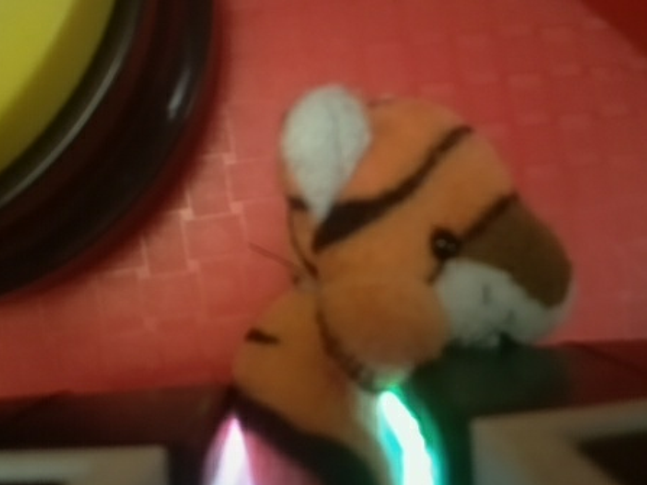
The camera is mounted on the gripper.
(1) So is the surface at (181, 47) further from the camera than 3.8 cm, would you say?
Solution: Yes.
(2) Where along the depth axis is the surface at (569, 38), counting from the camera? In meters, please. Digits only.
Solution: 0.085
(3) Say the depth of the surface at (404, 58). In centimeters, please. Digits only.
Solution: 8.2
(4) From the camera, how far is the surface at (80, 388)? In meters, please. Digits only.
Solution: 0.076
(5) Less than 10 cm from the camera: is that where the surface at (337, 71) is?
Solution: Yes.
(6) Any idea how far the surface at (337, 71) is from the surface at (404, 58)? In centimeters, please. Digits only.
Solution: 1.2
